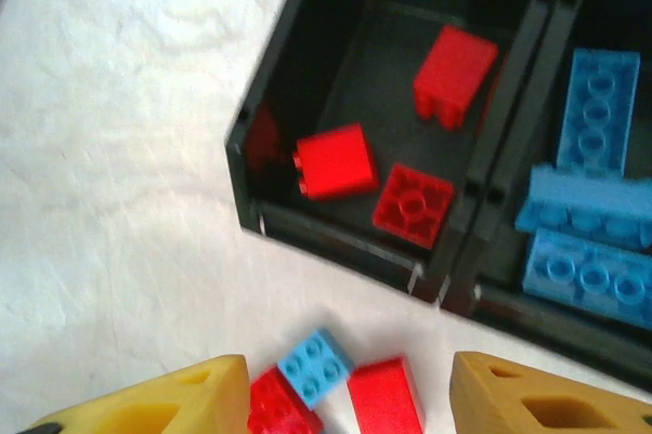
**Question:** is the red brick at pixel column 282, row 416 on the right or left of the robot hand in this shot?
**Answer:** left

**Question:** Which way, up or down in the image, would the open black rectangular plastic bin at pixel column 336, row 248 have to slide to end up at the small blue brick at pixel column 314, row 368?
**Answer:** down

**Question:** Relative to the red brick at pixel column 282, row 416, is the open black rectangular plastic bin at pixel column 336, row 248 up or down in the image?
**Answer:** up

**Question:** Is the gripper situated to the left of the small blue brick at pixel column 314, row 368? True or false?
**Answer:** False

